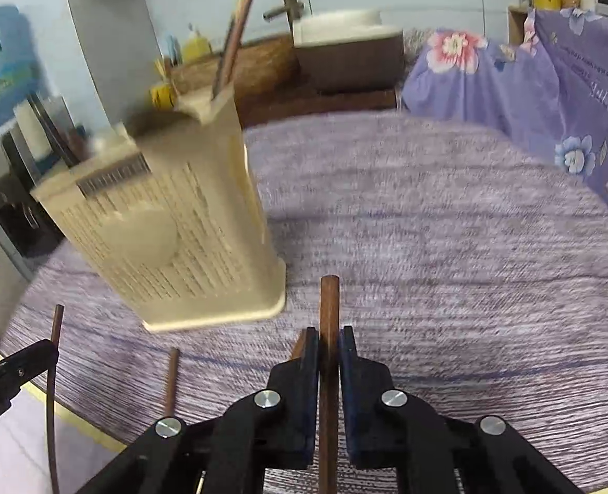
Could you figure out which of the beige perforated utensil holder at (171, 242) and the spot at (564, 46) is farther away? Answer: The spot at (564, 46)
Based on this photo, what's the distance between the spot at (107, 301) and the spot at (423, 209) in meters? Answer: 0.344 meters
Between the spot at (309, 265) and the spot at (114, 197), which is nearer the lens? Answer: The spot at (114, 197)
